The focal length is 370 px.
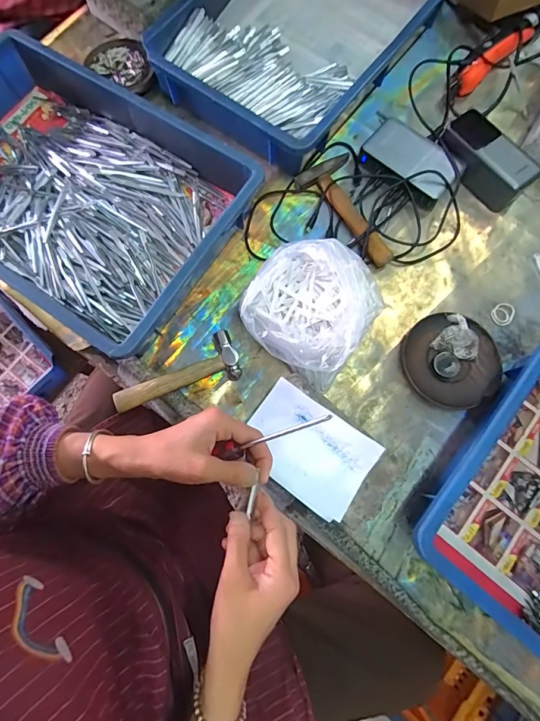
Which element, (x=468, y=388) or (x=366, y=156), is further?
(x=366, y=156)

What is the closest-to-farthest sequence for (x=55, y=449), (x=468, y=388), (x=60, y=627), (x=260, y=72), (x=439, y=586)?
(x=60, y=627)
(x=55, y=449)
(x=439, y=586)
(x=468, y=388)
(x=260, y=72)

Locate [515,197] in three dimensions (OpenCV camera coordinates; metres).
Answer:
(0.332, -0.222, 0.513)

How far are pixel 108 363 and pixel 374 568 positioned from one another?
39.1 centimetres

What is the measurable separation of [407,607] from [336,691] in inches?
5.24

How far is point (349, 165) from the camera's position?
528 mm

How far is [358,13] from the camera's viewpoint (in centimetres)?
57.7

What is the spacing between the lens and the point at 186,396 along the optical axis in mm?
452

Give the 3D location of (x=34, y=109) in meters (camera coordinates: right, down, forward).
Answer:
(-0.350, -0.373, 0.529)

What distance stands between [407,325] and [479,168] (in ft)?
0.79

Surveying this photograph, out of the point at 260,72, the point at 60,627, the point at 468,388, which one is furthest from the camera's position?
the point at 260,72

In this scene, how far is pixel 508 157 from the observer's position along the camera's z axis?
1.577 feet

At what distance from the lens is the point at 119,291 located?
46.3 cm

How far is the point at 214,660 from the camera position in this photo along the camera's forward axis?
294mm

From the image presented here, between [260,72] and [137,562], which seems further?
[260,72]

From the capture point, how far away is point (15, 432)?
0.32 meters

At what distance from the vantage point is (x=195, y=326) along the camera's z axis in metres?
0.47

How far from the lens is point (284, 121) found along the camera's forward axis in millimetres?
490

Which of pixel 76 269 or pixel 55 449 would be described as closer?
pixel 55 449

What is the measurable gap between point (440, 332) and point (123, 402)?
1.284 feet

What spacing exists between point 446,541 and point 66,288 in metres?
0.53

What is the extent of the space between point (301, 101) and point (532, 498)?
0.56 metres

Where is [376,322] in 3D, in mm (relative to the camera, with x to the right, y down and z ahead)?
(134, -49, 477)
